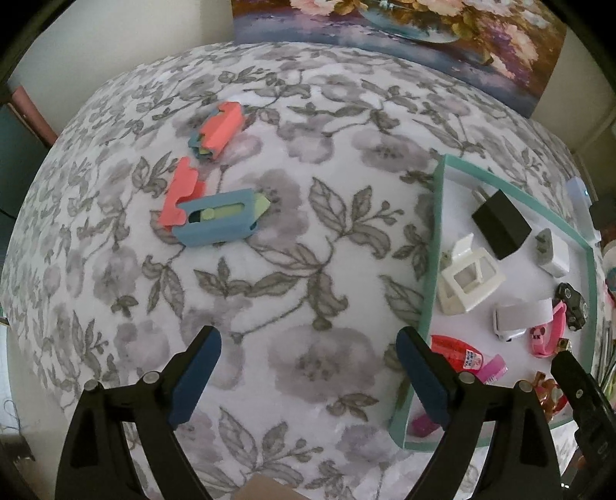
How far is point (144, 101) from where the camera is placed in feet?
0.83

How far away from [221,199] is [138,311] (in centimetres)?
12.1

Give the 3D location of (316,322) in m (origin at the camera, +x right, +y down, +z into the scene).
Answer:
(0.007, 0.040, 0.160)

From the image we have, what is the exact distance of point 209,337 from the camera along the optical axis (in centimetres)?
9.9

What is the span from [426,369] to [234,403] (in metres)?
0.13

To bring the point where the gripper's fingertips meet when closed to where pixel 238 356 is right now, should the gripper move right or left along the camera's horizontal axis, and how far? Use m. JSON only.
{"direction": "left", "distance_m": 0.048}

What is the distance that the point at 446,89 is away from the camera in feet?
0.78

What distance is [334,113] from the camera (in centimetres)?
21.3

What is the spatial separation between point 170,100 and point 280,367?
37.7cm

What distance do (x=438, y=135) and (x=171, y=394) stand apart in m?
0.30

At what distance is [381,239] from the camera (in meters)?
0.17

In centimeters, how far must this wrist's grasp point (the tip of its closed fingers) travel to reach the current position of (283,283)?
4.6

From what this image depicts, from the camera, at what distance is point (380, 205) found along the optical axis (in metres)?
0.18

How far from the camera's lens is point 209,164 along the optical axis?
0.20 m

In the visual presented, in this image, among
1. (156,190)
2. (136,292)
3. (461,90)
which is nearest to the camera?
(136,292)

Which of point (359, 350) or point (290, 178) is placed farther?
point (290, 178)

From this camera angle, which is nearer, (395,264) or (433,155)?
(395,264)

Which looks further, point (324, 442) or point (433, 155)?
point (433, 155)

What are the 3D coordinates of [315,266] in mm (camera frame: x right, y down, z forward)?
(6, 2, 171)

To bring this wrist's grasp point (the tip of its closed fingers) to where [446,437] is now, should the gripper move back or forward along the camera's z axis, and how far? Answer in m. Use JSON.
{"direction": "back", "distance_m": 0.088}

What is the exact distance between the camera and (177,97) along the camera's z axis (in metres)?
0.24

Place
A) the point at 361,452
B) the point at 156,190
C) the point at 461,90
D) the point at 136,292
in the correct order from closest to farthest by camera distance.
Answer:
the point at 361,452
the point at 136,292
the point at 156,190
the point at 461,90

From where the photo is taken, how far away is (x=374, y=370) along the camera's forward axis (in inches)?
5.88

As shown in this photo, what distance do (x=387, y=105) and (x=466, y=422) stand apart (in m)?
0.29

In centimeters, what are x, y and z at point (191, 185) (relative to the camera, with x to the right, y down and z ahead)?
(-9.5, -6.5, 17.0)

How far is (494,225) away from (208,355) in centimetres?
22.5

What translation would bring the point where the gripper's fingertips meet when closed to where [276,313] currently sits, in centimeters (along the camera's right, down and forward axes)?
(-2.1, 0.0, 3.2)
